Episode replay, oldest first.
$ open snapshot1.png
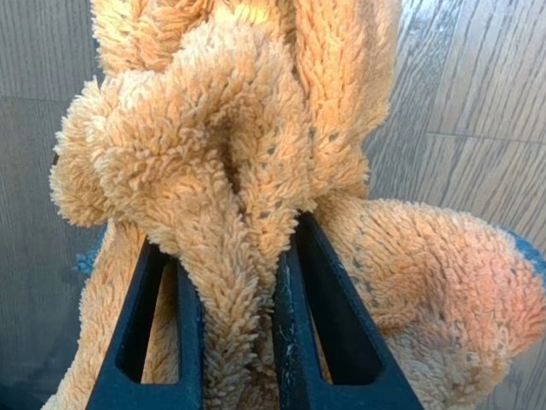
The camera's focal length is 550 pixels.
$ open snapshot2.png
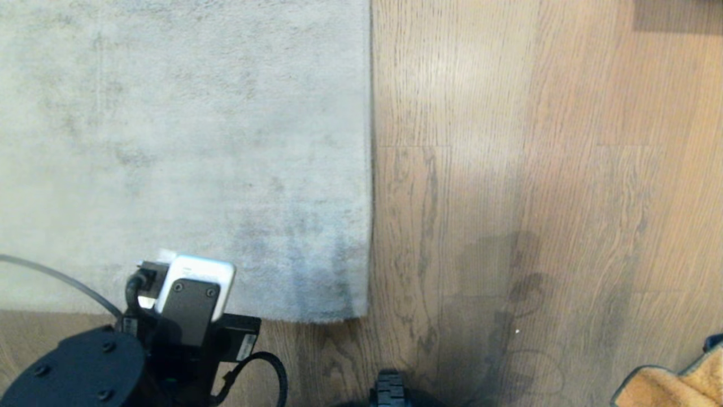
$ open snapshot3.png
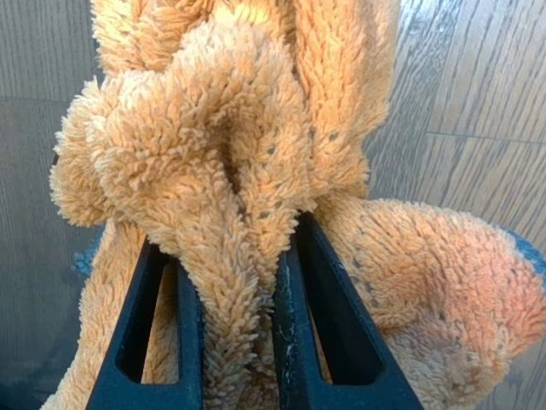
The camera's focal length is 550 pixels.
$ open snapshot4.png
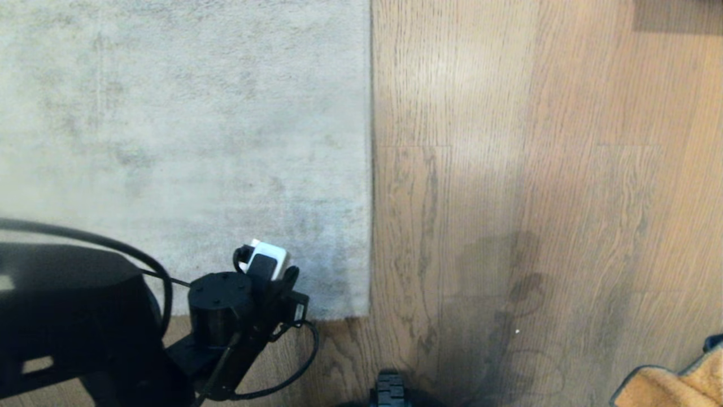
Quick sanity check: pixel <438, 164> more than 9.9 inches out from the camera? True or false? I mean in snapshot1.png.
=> True.
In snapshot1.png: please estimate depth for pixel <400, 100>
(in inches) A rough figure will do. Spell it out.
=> Eighteen inches.
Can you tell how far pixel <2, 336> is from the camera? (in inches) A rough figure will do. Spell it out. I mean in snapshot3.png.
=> Nineteen inches.
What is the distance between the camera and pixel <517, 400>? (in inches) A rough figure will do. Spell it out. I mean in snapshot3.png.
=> Twenty-two inches.
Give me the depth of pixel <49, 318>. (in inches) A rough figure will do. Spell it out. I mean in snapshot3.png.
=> Nineteen inches.
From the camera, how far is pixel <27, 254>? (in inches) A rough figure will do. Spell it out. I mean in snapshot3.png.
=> Eighteen inches.
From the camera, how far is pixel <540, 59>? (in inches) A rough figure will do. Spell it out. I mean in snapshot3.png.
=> Eighteen inches.
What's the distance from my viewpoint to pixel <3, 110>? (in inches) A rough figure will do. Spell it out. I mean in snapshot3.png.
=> Sixteen inches.
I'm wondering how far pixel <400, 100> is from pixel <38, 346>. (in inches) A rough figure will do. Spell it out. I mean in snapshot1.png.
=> Fifteen inches.
